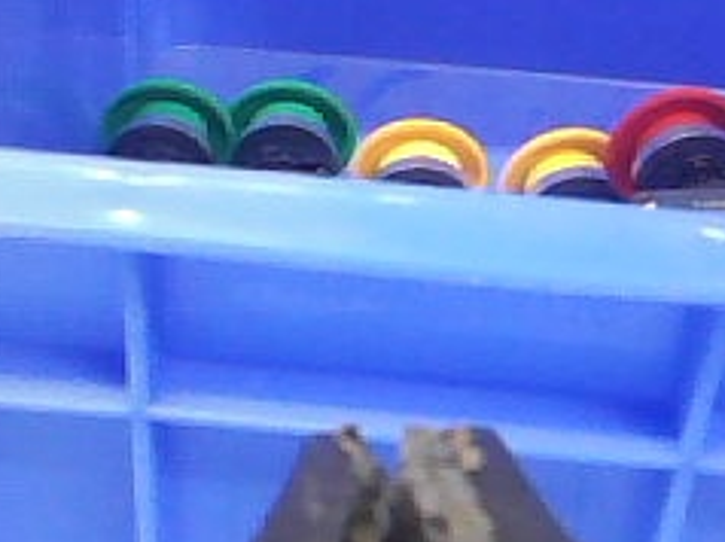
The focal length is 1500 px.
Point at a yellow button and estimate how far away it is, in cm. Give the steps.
Location: (415, 150)
Edges: (360, 145), (484, 156)
Span in pixels = √((484 - 360)² + (156 - 145)²) = 124 px
True span ≈ 3.4 cm
Depth = focal length · true span / span in pixels = 1500 · 3.4 / 124 = 41.1 cm
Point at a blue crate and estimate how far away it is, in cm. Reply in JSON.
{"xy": [330, 223], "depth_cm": 16.1}
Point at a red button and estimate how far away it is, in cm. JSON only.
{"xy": [680, 138], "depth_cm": 38.4}
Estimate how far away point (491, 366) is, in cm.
17.3
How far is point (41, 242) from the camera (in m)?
0.160
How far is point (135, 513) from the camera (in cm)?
19.3
